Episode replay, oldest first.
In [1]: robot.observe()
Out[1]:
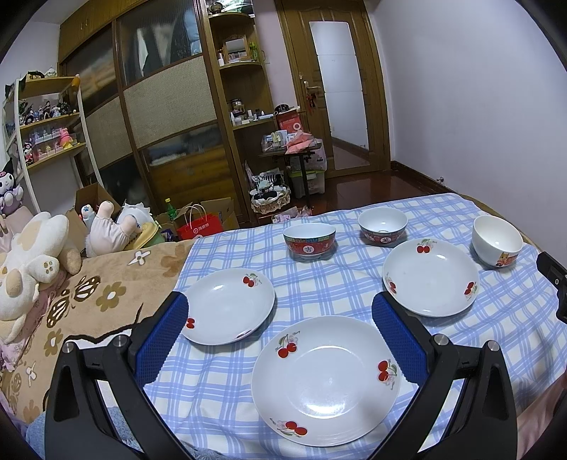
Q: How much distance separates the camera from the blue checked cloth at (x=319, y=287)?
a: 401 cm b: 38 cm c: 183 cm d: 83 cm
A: b: 38 cm
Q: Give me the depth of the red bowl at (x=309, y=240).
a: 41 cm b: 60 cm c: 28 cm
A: a: 41 cm
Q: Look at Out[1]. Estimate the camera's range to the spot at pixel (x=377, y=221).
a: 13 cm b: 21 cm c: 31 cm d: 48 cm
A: d: 48 cm
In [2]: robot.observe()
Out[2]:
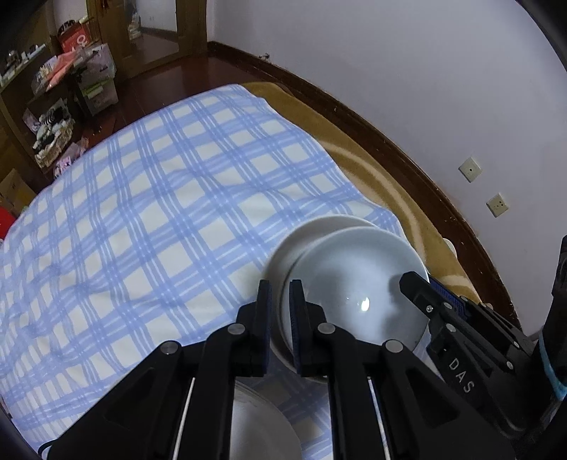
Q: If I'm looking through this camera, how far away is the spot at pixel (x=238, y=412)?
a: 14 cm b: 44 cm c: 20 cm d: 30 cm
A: a: 14 cm
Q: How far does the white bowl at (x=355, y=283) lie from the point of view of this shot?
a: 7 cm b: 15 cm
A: b: 15 cm
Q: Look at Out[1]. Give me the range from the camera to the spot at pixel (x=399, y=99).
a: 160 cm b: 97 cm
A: a: 160 cm
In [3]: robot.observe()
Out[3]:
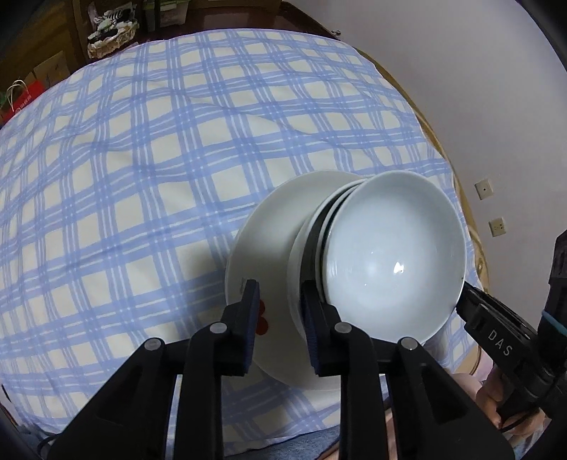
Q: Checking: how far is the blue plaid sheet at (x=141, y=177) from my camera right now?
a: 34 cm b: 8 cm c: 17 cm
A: c: 17 cm
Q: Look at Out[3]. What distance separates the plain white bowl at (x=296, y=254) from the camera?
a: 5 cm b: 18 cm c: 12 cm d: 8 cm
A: c: 12 cm
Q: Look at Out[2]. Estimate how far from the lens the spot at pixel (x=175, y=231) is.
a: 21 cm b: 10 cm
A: a: 21 cm
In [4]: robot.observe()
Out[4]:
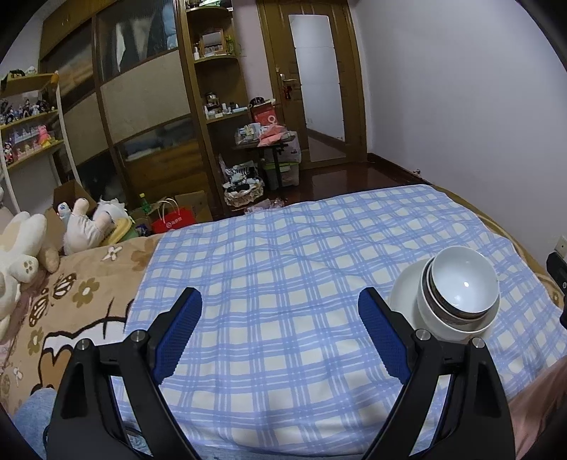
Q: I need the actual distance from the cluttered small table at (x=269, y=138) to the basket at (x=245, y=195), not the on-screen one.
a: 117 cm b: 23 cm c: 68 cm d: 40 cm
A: d: 40 cm
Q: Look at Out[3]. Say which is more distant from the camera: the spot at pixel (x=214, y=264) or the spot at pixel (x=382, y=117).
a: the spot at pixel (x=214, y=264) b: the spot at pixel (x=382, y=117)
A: b: the spot at pixel (x=382, y=117)
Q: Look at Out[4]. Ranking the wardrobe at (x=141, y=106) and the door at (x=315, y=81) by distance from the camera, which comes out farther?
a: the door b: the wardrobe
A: a: the door
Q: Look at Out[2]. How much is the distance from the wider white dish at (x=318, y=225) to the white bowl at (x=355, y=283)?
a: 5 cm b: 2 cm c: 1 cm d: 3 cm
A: a: 5 cm
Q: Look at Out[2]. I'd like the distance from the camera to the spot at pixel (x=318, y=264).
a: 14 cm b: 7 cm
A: a: 14 cm
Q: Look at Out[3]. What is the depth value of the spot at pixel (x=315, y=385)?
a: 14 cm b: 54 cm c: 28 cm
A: a: 14 cm
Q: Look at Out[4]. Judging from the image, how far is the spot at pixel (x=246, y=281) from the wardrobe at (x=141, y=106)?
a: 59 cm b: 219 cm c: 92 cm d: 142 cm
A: d: 142 cm
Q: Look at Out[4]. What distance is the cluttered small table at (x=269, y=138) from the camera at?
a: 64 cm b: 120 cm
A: b: 120 cm
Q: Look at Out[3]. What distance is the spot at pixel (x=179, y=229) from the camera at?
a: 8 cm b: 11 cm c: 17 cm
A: c: 17 cm
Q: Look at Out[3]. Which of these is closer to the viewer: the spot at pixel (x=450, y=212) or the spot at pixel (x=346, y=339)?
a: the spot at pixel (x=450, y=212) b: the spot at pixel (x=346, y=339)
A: b: the spot at pixel (x=346, y=339)
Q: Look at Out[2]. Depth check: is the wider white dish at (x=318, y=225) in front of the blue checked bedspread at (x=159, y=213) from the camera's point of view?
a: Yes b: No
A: a: Yes
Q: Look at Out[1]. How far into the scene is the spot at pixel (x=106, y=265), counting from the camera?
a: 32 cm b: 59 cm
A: b: 59 cm
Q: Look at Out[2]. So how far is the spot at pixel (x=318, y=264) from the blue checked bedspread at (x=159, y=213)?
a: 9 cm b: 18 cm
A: b: 18 cm
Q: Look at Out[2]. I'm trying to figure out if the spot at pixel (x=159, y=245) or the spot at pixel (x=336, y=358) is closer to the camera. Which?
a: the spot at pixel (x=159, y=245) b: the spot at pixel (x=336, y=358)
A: b: the spot at pixel (x=336, y=358)
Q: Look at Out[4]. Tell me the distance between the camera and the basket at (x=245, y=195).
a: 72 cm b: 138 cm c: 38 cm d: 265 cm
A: b: 138 cm
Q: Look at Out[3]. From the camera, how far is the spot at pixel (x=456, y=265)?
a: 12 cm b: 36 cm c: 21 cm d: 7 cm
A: a: 12 cm
